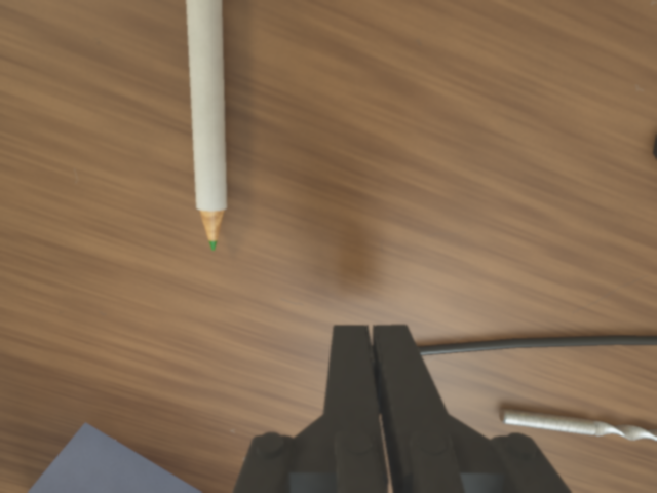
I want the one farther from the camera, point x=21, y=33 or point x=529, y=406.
point x=529, y=406
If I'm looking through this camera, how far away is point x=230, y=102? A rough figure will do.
approximately 0.11 meters
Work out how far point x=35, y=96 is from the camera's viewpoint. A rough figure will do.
approximately 0.11 meters
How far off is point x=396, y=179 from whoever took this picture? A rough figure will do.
approximately 0.12 meters
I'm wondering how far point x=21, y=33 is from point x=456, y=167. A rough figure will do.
approximately 0.13 meters
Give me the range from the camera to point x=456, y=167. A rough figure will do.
approximately 0.12 meters
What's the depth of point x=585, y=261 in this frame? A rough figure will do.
approximately 0.13 meters
